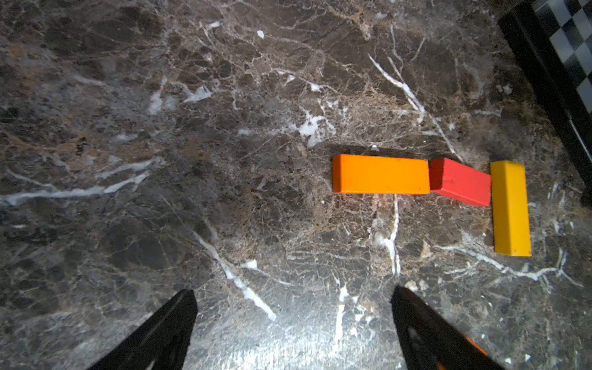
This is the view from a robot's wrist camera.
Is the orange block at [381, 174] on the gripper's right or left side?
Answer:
Easy: right.
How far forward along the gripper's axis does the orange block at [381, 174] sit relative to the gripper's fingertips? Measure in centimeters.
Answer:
9.5 cm in the pointing direction.
